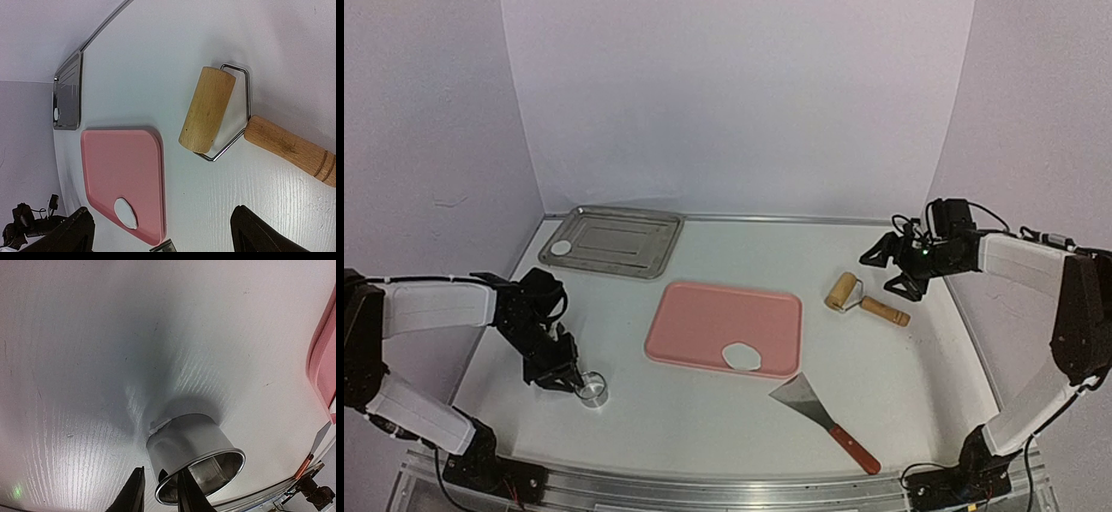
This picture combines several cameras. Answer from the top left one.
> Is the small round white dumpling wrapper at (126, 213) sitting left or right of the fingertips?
left
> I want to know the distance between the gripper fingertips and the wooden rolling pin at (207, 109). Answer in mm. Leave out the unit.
123
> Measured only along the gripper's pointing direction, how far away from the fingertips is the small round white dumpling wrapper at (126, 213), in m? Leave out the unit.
0.170
